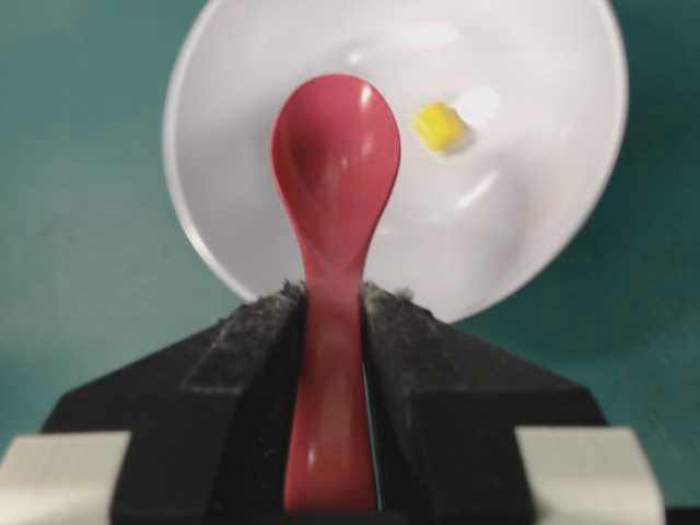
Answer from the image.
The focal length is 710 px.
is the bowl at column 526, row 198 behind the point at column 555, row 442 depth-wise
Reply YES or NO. YES.
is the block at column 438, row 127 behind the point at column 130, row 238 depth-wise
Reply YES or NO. NO.
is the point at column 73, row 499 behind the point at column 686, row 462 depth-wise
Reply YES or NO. NO.
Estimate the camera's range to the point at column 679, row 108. 266 millimetres.
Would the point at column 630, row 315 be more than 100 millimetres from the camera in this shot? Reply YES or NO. YES.
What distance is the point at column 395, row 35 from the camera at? 280 millimetres.
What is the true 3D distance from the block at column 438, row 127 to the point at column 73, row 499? 215 millimetres.
